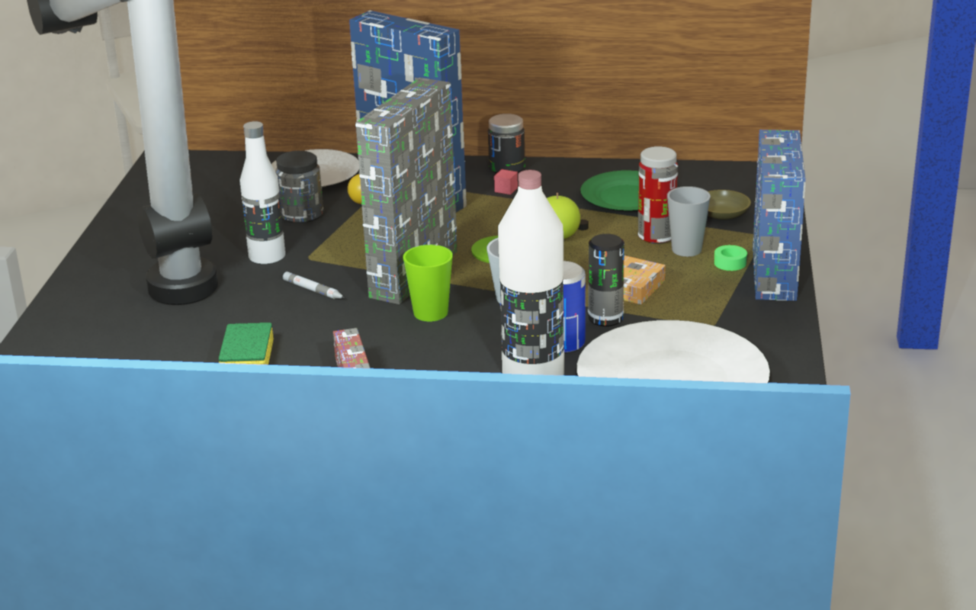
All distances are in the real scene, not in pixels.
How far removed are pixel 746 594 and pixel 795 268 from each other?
1.700ft

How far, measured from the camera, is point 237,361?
232.7 centimetres

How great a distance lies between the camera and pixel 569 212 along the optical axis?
8.686ft

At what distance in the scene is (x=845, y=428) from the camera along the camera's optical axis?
2085 millimetres

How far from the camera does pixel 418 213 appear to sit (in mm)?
2506

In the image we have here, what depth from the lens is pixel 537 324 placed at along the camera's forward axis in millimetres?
2232

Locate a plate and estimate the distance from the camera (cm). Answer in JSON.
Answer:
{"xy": [613, 190], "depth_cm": 284.0}

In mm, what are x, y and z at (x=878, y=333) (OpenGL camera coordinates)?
(985, -72, -4079)

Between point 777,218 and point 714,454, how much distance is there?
0.457 meters

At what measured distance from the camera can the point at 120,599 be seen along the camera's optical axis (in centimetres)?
237.0

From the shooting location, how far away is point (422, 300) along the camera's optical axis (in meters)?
2.439

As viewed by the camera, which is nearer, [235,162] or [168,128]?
[168,128]

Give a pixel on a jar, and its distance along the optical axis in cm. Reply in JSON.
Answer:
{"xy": [506, 143], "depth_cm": 288.4}

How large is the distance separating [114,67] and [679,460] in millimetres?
2840

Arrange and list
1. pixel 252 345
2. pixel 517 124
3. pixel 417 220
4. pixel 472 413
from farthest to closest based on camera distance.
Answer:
pixel 517 124 → pixel 417 220 → pixel 252 345 → pixel 472 413

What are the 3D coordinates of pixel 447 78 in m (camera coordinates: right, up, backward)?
(-0.067, 0.372, -2.661)

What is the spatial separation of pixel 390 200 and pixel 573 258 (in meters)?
0.359

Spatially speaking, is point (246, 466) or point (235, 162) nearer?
point (246, 466)

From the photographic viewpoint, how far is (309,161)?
8.970 feet
